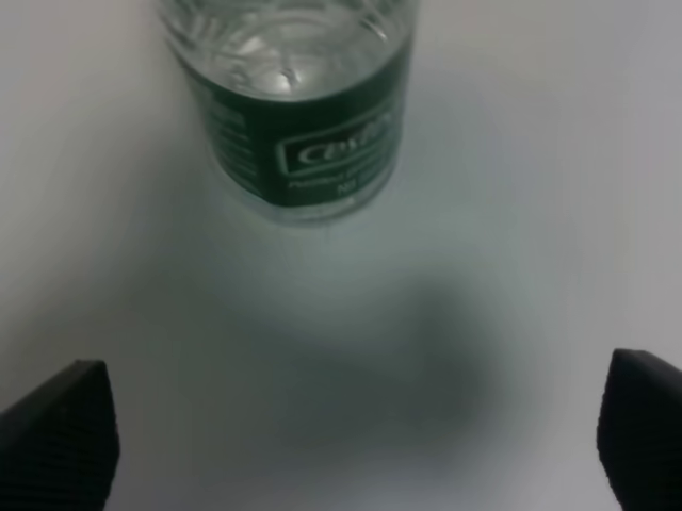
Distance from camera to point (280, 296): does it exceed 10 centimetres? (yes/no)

yes

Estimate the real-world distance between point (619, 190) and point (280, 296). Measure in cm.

11.4 centimetres

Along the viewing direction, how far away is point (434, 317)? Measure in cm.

19.3 centimetres

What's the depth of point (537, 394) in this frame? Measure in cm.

18.4 centimetres

